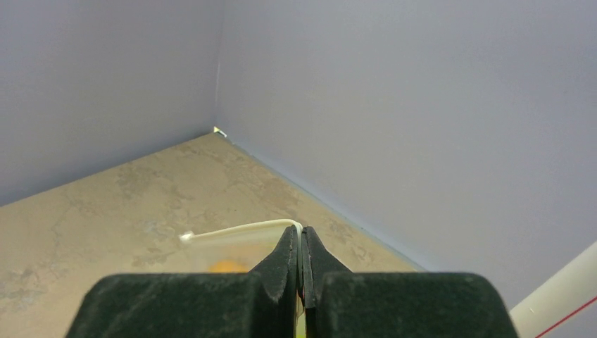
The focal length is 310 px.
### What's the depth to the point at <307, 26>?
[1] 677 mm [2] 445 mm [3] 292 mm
1

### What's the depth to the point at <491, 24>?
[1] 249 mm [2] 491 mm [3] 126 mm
2

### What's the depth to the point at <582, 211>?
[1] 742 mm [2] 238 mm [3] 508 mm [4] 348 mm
3

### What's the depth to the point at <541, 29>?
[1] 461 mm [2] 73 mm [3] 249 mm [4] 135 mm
1

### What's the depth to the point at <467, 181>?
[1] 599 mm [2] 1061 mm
1

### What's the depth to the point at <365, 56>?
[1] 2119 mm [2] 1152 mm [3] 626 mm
3

